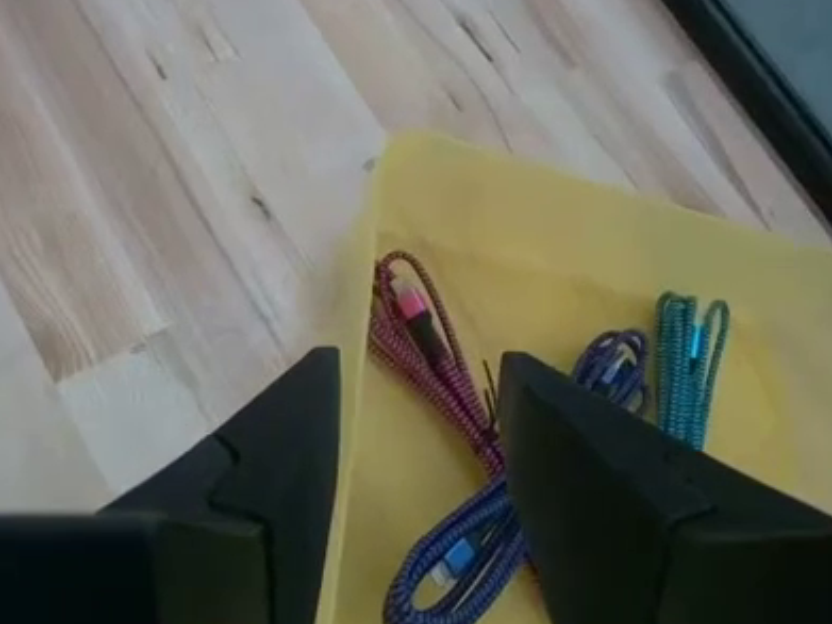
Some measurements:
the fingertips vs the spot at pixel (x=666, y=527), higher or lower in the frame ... higher
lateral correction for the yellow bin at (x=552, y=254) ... right
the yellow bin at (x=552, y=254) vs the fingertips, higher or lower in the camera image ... higher
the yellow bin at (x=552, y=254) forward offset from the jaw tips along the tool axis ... 16.8 centimetres
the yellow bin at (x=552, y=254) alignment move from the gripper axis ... 6.8 centimetres right, then 4.0 centimetres down
